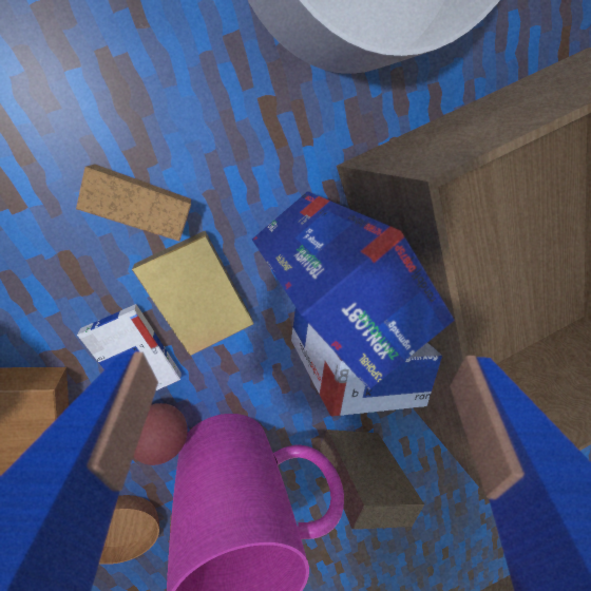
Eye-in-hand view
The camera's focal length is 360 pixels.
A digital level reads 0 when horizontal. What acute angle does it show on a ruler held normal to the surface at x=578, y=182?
Roughly 90 deg

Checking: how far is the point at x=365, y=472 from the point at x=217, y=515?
Roughly 13.9cm

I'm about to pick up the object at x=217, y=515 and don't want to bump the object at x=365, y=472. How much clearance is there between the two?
Roughly 1.8cm

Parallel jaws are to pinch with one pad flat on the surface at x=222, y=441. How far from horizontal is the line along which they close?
Roughly 4 deg

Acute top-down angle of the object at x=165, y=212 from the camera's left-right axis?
Roughly 23 deg

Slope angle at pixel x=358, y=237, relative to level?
Roughly 90 deg

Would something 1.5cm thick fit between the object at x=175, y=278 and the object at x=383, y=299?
Yes

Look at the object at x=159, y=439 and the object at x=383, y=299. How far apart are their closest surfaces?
Roughly 12.6cm

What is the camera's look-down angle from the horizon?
Roughly 62 deg

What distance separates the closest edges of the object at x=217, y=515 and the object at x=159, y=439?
Roughly 0.7cm

